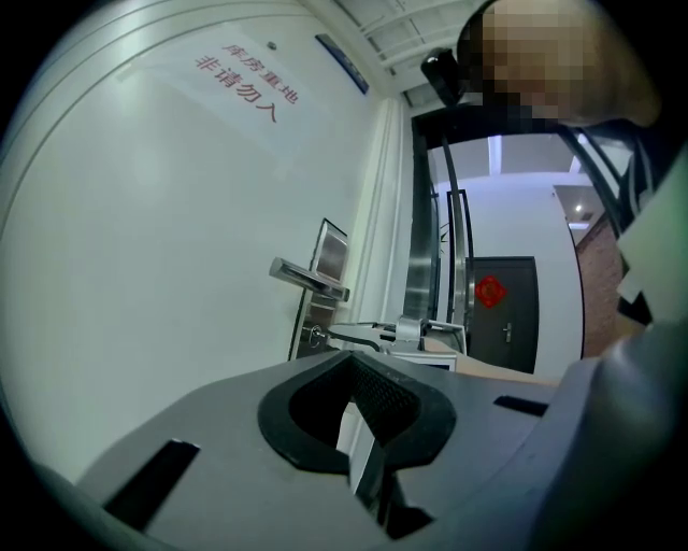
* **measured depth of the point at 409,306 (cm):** 52
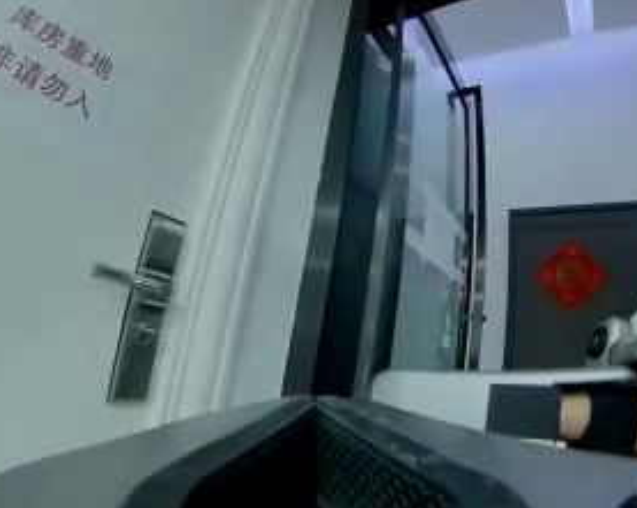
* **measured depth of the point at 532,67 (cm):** 369
